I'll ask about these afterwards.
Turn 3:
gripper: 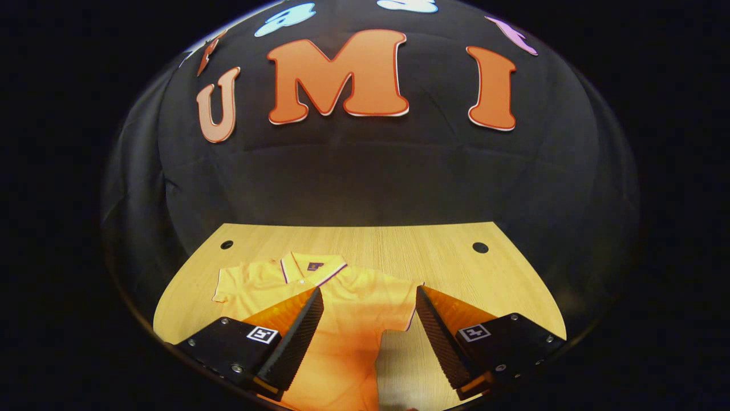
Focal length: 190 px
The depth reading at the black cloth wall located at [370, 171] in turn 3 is 48.7 cm.
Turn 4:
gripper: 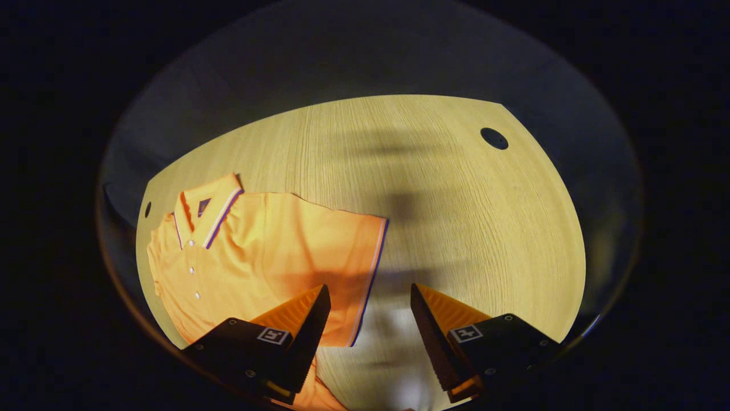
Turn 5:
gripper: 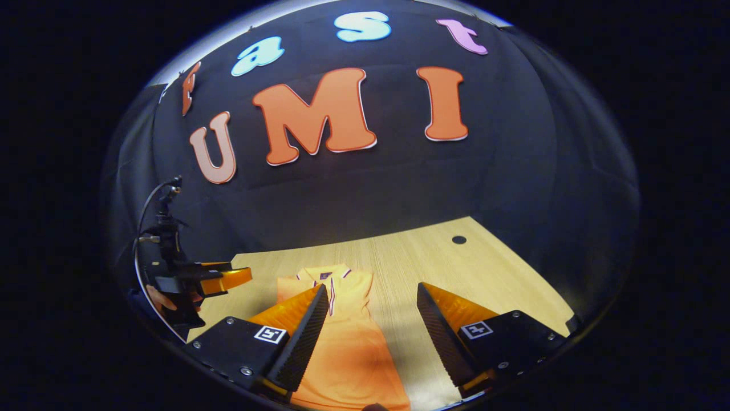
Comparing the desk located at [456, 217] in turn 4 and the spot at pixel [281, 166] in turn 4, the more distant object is the spot at pixel [281, 166] in turn 4.
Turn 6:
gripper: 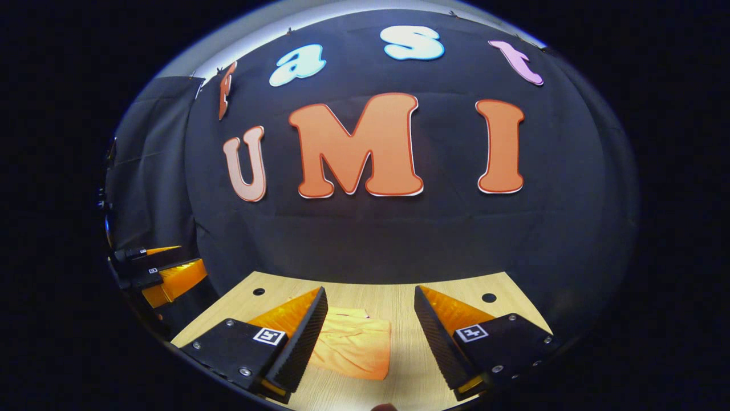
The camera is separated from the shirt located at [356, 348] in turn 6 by 33.2 cm.
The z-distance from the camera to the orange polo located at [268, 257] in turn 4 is 17.3 cm.
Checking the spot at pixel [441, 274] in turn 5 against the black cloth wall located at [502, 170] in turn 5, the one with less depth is the spot at pixel [441, 274] in turn 5.
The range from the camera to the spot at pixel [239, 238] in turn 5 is 67.2 cm.
